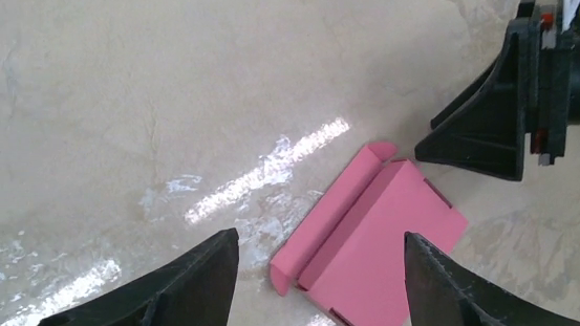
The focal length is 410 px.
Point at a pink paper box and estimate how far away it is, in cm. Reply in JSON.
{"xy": [343, 254], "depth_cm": 29.3}
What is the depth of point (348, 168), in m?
0.341
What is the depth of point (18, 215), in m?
0.265
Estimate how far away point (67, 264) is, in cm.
26.9
